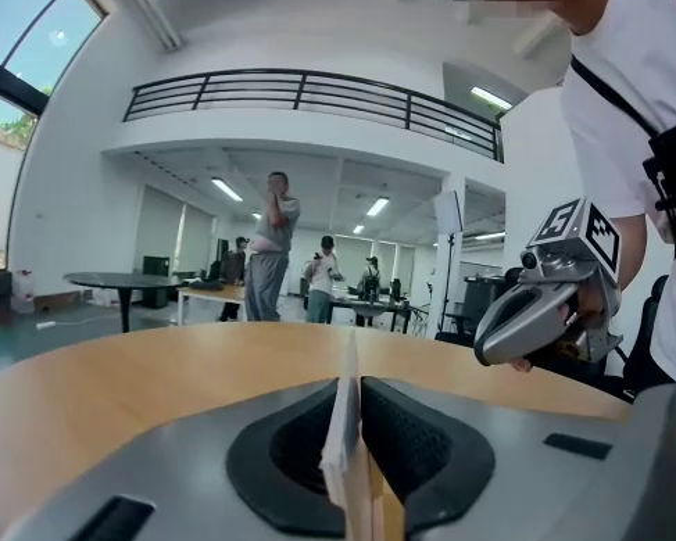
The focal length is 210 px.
How far away does point 217,172 sit from the point where this was shot? In centimetres, please. Just the number. -> 343
the camera and point 490,232 more than 170 cm apart? -> Yes
I need the actual distance from point 217,172 to point 417,228, not the on-screen one. In centimetres, please. Just the number. -> 414
Point 292,378 is how far from the camera? In centimetres, please. Just the number. -> 30
Tell me the distance between point 160,221 and point 490,232. In centimetres, please. Just the number. -> 709
Point 292,378 and point 457,179: distance? In centimetres, please. Just the number. -> 272
depth from camera for point 487,203
In centimetres, please. Just the number. -> 309
